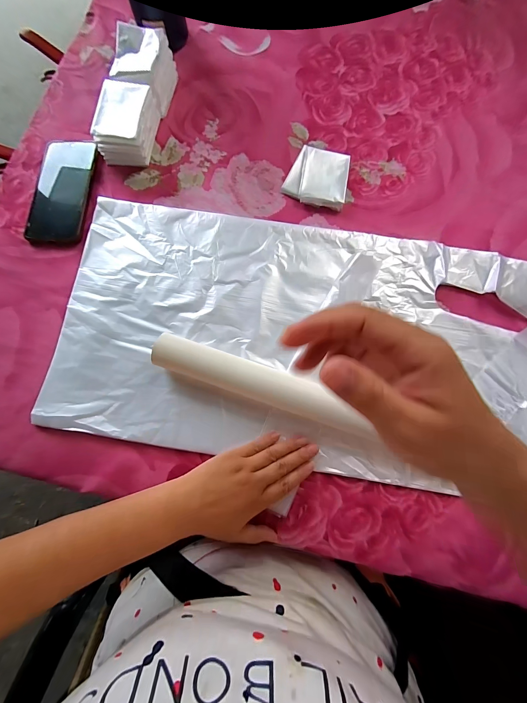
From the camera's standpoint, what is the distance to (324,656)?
0.659 ft

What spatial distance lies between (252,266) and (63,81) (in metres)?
0.441

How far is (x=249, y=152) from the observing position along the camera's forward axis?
41.0 centimetres

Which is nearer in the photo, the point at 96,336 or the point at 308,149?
the point at 96,336

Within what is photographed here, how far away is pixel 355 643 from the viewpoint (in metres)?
0.265

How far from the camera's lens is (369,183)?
1.315 ft

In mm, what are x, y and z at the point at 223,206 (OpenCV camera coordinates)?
(-55, -201, 392)

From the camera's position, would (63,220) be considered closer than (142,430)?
No

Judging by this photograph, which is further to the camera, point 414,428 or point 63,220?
point 63,220

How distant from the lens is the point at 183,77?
442 mm

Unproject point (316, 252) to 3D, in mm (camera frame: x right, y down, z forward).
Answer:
(70, -130, 372)

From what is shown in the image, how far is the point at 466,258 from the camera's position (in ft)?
1.203

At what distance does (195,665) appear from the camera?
0.183 metres

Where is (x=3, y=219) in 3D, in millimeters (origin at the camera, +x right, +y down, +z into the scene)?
(-366, -186, 398)

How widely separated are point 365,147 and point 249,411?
1.348 feet

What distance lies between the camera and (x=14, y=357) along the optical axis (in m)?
0.353

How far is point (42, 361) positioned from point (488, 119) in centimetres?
71.0

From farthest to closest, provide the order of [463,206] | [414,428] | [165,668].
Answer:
1. [463,206]
2. [165,668]
3. [414,428]

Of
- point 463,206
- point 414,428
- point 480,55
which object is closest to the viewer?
point 414,428

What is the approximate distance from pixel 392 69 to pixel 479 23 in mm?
184

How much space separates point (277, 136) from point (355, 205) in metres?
0.156

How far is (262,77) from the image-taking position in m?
0.437
